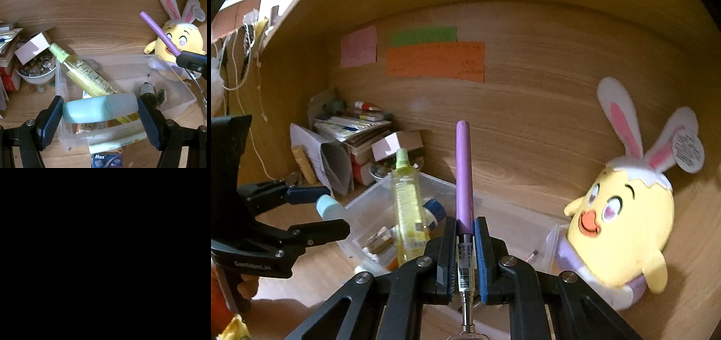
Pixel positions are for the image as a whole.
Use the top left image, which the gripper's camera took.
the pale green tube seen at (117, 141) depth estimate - 19.7 cm
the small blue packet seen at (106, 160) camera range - 17.7 cm
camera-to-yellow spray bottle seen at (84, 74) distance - 20.4 cm
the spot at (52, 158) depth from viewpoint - 17.0 cm
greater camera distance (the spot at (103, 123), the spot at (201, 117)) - the spot at (201, 117)
